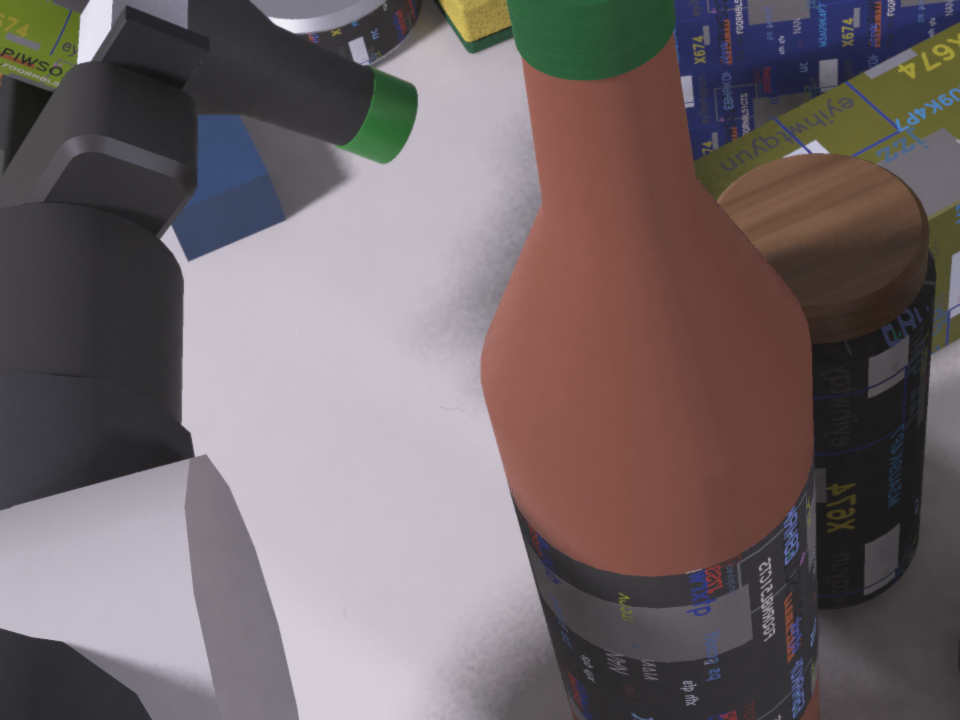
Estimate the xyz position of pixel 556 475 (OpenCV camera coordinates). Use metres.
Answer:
(0.017, 0.025, 0.366)

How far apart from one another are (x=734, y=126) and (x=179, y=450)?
31.4cm

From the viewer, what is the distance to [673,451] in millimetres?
355

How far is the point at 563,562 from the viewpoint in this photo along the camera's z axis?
0.400 m

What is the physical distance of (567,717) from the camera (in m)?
0.534

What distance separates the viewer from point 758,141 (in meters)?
0.572

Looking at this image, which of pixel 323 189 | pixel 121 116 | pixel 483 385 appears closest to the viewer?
pixel 483 385

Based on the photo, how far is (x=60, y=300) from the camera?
41.2cm

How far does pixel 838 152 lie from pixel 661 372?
243 mm

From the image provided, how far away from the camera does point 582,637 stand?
16.86 inches

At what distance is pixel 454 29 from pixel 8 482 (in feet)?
1.382

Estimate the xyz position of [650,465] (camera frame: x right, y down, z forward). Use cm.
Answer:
(3.6, 2.3, 35.7)

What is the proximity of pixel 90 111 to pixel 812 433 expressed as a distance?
198 millimetres

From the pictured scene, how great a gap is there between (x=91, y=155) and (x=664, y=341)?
0.539 feet

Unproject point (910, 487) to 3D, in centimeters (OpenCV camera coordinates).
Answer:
(12.9, 3.8, 50.1)

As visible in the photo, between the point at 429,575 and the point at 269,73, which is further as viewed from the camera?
the point at 429,575

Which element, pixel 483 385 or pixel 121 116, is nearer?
pixel 483 385

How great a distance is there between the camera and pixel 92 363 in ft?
1.328

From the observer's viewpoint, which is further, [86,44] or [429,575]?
[429,575]

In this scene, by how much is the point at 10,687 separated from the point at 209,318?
1.184ft

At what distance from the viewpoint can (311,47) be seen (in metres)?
0.551

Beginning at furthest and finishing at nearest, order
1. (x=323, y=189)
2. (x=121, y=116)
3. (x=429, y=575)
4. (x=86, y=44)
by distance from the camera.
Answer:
(x=323, y=189)
(x=429, y=575)
(x=86, y=44)
(x=121, y=116)

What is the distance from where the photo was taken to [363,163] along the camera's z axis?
70.8 centimetres
